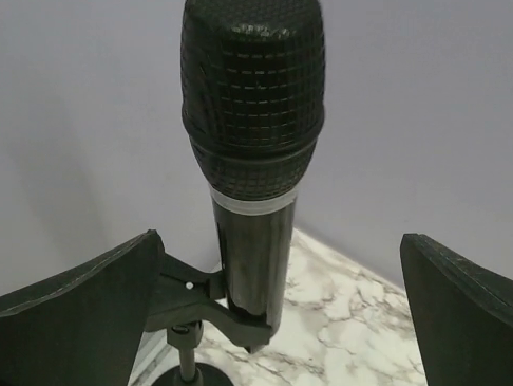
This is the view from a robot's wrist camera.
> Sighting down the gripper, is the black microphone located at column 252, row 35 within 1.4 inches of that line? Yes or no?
no
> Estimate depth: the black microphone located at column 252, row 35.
The photo places the black microphone located at column 252, row 35 at a depth of 4 inches.
